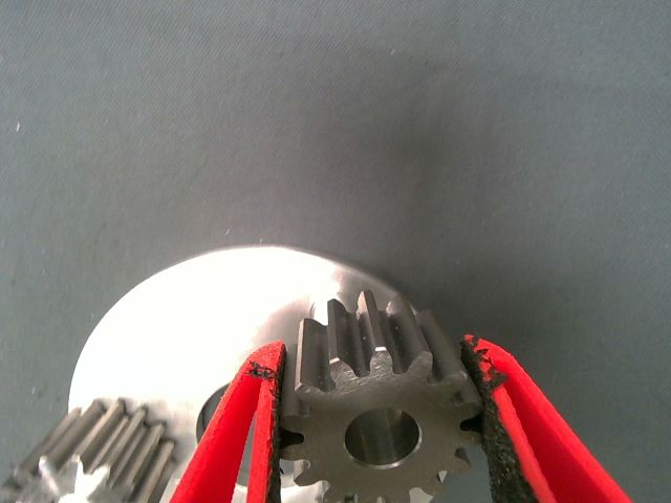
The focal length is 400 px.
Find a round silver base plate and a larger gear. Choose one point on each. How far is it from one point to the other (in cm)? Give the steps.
Round silver base plate: at (175, 340), depth ~ 13.5 cm
Larger gear: at (381, 395), depth ~ 7.7 cm
Gap in the image plane ~ 6.4 cm
Depth gap = 13.5 - 7.7 = 5.8 cm
Distance = sqrt(gap in the image plane**2 + depth gap**2) = sqrt(6.4**2 + 5.8**2) = 8.6 cm
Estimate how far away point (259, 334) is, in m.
0.14
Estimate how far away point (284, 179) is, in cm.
13.1
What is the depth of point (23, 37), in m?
0.12
